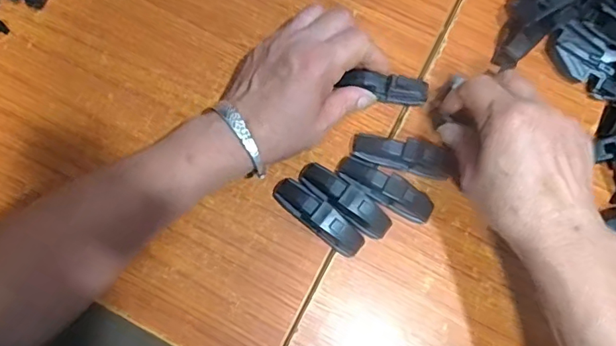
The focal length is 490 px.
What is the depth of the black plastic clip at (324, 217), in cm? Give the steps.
Edges: (278, 182), (359, 250)
Real size ≈ 7.8 cm
Size in pixels = √((359 - 278)² + (250 - 182)²) = 106 px
Distance from the camera = focal length · real size / size in pixels = 490 · 7.8 / 106 = 36.1 cm
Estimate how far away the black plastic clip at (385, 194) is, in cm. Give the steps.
Edges: (342, 158), (430, 216)
Real size ≈ 7.9 cm
Size in pixels = √((430 - 342)² + (216 - 158)²) = 105 px
Distance from the camera = focal length · real size / size in pixels = 490 · 7.9 / 105 = 36.9 cm
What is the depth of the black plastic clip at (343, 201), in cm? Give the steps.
Edges: (306, 165), (386, 232)
Real size ≈ 7.8 cm
Size in pixels = √((386 - 306)² + (232 - 165)²) = 104 px
Distance from the camera = focal length · real size / size in pixels = 490 · 7.8 / 104 = 36.8 cm
